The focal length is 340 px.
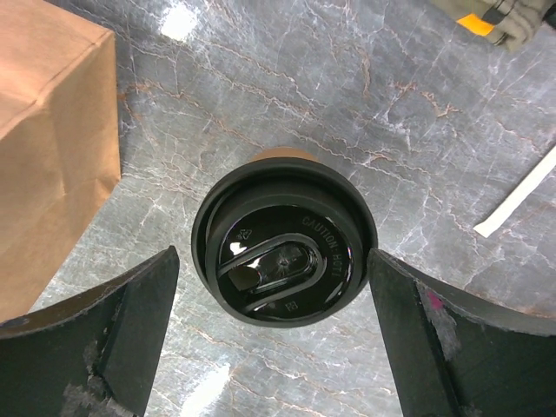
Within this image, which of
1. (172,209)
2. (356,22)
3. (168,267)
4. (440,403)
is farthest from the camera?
(172,209)

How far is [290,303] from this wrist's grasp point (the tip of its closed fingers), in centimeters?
2.5

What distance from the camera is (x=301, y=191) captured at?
0.135m

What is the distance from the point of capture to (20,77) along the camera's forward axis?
12.5cm

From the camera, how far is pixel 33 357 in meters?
0.061

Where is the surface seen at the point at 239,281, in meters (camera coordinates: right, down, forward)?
(-0.017, 0.032, 0.153)

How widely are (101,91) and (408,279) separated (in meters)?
0.167

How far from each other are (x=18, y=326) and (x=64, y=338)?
11mm

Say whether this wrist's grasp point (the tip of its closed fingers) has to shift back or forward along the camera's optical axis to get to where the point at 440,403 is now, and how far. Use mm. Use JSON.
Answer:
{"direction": "back", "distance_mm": 64}

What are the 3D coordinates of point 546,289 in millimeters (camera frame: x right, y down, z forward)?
(223, 67, 278)

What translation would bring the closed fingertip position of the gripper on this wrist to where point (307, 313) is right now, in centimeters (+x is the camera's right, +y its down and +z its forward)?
(1.6, 2.7, 0.6)

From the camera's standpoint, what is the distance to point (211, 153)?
0.238 metres

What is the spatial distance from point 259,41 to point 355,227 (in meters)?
0.136

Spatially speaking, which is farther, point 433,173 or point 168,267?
point 433,173

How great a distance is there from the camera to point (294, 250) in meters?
0.147

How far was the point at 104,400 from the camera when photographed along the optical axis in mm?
86

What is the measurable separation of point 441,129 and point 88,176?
8.88 inches

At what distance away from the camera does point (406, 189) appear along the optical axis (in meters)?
0.246

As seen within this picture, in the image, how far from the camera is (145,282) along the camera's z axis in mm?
112

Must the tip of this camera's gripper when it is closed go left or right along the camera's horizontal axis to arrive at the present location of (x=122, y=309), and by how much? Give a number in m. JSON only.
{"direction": "left", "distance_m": 0.042}

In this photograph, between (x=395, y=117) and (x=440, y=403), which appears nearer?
(x=440, y=403)

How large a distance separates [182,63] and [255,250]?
0.141 meters

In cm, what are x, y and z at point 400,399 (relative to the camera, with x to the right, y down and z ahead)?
(4.2, 6.4, 11.3)

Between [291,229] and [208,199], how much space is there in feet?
0.125

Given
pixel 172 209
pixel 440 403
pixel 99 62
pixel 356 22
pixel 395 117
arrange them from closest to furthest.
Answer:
1. pixel 440 403
2. pixel 99 62
3. pixel 356 22
4. pixel 395 117
5. pixel 172 209

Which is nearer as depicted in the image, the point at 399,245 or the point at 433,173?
the point at 433,173

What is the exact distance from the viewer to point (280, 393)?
334mm
